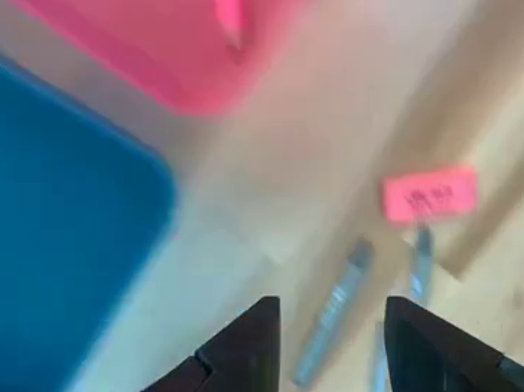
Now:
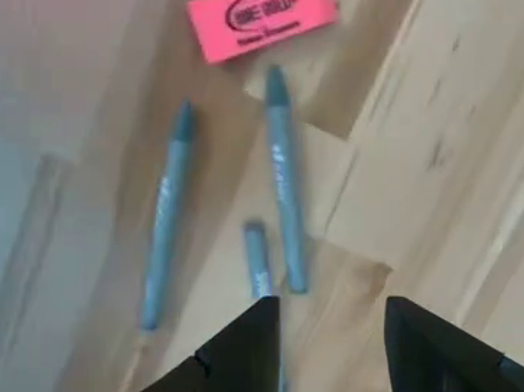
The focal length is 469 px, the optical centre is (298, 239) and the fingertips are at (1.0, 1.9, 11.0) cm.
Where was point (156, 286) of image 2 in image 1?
[315, 358]
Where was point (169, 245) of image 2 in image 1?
[331, 334]
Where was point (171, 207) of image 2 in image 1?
[339, 308]
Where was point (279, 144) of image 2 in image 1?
[418, 277]
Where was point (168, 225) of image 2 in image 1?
[334, 320]
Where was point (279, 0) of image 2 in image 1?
[442, 190]
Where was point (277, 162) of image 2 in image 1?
[415, 290]
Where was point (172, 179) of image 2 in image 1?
[343, 289]
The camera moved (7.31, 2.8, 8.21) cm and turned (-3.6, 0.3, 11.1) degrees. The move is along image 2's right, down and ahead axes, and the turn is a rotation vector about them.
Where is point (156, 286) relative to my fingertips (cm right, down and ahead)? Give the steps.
In image 1: (315, 358)
Lens distortion: small
Corrected for the turn = (315, 358) rotated by (3.6, -0.3, -11.1) degrees = (332, 322)
Disparity in x = 332 − 156 = 176 px
Pixels from centre = 332 − 298 = 34 px
Depth = (focal length × move right − pixels from centre × move ahead) ÷ disparity = (469 × 7.31 − 34 × 8.21) ÷ 176 = (3428.39 − 279.14) ÷ 176 = 3149.25 ÷ 176 = 17.9 cm
Right of the camera = (x − centre x) × depth ÷ focal length = (156 − 298) × 17.9 ÷ 469 = -5.4 cm
Down from the camera = (y − centre y) × depth ÷ focal length = (286 − 239) × 17.9 ÷ 469 = 1.8 cm
Offset = (right, down, depth) − fingertips = (-5.4, 1.8, 17.9) − (1.0, 1.9, 11.0) = (-6.4, -0.1, 6.9) cm
Would the fingertips close on that exact spot? no
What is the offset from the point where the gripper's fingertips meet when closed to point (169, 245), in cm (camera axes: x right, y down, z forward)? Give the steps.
In image 1: (331, 334)
Lens distortion: small
Corrected for the turn = (331, 334) rotated by (3.6, -0.3, -11.1) degrees = (343, 296)
Disparity in x = 343 − 169 = 174 px
Pixels from centre = 343 − 298 = 45 px
Depth = (focal length × move right − pixels from centre × move ahead) ÷ disparity = (469 × 7.31 − 45 × 8.21) ÷ 174 = (3428.39 − 369.45) ÷ 174 = 3058.94 ÷ 174 = 17.6 cm
Right of the camera = (x − centre x) × depth ÷ focal length = (169 − 298) × 17.6 ÷ 469 = -4.8 cm
Down from the camera = (y − centre y) × depth ÷ focal length = (245 − 239) × 17.6 ÷ 469 = 0.2 cm
Offset = (right, down, depth) − fingertips = (-4.8, 0.2, 17.6) − (1.0, 1.9, 11.0) = (-5.8, -1.7, 6.6) cm
Would the fingertips close on that exact spot? no
